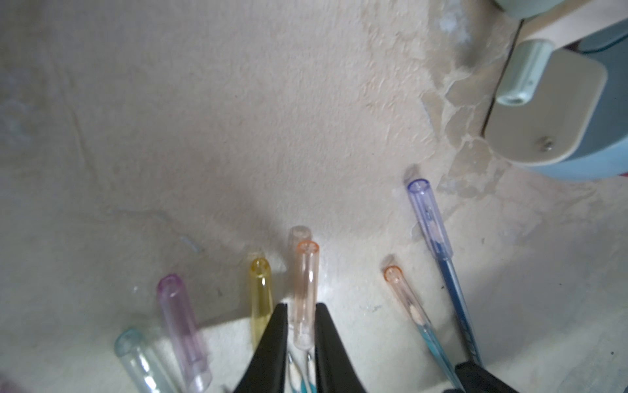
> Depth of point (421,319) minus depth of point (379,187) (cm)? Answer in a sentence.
Point (421,319) sits deeper in the scene than point (379,187), by 3.3 cm.
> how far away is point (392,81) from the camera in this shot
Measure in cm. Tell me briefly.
The scene depth at point (392,81) is 9.2 cm.
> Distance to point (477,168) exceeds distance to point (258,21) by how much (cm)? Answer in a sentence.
Measured from the camera, point (477,168) sits behind point (258,21) by 5.0 cm.
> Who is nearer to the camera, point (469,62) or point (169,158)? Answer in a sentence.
Weighing point (469,62) against point (169,158) for camera distance, the nearer is point (169,158).
